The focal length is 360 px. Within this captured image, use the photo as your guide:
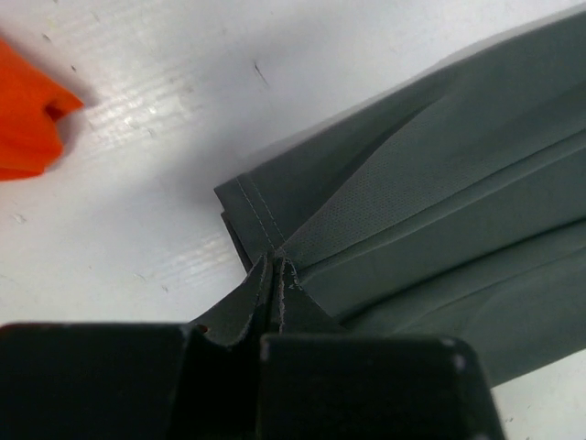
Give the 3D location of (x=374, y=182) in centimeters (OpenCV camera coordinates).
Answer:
(4.7, -2.2, 20.3)

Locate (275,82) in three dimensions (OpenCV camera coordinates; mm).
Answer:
(-9, -72, 185)

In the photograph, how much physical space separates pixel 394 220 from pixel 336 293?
58 millimetres

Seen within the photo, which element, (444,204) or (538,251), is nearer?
(444,204)

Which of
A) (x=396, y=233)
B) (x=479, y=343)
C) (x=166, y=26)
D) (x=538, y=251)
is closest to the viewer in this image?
(x=166, y=26)

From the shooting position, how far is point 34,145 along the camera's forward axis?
15.6 centimetres

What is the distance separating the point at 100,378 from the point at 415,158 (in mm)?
200

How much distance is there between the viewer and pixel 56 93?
0.483 feet

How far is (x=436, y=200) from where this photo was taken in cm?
21.6

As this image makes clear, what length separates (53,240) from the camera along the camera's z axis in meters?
0.19

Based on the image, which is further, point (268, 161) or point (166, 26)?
point (268, 161)

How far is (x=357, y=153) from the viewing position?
0.20 meters

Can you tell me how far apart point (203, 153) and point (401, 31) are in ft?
0.41

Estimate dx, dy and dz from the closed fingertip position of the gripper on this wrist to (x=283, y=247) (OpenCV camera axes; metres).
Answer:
(0.001, -0.004, 0.052)

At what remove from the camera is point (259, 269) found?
0.416 feet

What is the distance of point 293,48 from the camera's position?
0.18 meters

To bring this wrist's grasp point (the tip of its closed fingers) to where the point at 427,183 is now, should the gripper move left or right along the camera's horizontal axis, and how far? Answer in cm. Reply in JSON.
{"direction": "right", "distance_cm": 8.5}

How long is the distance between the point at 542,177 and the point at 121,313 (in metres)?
0.28

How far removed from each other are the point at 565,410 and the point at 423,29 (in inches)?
14.44

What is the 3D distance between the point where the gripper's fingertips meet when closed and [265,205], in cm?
6.0

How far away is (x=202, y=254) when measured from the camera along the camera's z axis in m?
0.21

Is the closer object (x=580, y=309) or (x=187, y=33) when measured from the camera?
(x=187, y=33)

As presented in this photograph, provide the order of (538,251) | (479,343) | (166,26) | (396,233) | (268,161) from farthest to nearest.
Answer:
(479,343)
(538,251)
(396,233)
(268,161)
(166,26)

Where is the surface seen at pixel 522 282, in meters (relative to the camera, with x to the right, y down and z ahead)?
(0.168, 0.044, 0.259)

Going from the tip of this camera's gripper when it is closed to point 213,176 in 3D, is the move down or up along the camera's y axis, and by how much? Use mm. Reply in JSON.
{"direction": "up", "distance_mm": 42}

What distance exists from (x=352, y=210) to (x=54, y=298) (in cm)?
17.4

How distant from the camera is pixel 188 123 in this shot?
0.18m
